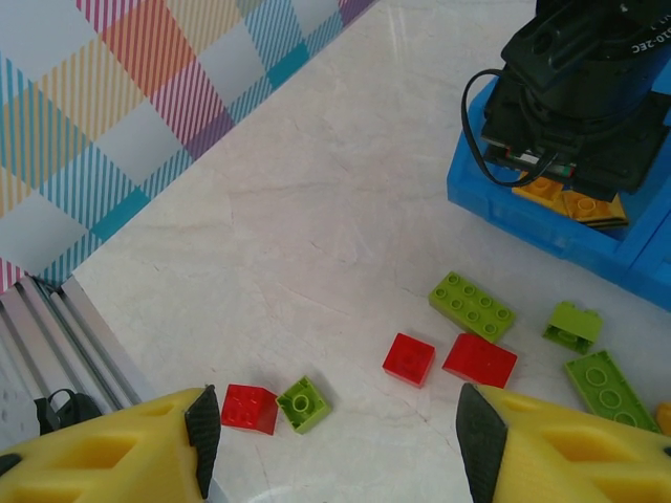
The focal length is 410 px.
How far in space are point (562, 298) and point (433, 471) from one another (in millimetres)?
173

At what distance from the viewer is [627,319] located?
12.45 inches

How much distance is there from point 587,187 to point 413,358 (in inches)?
6.75

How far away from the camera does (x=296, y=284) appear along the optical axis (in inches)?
16.19

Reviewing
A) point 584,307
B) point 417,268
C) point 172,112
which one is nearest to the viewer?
point 584,307

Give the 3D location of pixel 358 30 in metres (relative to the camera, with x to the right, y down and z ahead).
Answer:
(0.041, -0.329, 0.607)

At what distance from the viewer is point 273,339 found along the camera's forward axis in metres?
0.39

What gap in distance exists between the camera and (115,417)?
0.246 ft

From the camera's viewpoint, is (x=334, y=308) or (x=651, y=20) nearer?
(x=651, y=20)

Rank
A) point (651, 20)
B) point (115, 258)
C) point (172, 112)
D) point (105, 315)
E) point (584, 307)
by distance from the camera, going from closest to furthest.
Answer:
point (651, 20), point (584, 307), point (105, 315), point (115, 258), point (172, 112)

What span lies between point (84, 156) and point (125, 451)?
532mm

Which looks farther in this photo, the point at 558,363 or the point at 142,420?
the point at 558,363

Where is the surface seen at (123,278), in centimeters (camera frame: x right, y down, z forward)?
(-24.2, 2.9, 47.7)

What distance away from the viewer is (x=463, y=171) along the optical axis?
0.35m

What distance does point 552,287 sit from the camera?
34.4 centimetres

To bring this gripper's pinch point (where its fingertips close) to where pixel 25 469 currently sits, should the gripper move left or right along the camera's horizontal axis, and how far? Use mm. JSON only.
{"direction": "left", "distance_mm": 45}

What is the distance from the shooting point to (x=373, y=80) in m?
0.54

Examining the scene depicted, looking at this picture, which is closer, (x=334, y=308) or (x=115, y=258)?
(x=334, y=308)

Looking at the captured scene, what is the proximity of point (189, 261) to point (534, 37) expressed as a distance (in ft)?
1.29

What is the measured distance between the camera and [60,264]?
0.55 metres

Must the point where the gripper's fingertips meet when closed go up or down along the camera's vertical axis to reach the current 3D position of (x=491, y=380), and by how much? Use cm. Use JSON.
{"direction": "down", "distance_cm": 6.0}

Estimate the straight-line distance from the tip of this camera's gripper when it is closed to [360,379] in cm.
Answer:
26.5

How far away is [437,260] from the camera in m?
0.38

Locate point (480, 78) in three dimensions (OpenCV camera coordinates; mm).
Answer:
(180, -209, 490)

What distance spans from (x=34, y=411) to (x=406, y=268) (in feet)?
1.32

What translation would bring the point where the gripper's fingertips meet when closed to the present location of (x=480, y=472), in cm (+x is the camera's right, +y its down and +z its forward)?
(2.8, 0.8, -1.2)

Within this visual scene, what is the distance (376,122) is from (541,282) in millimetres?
267
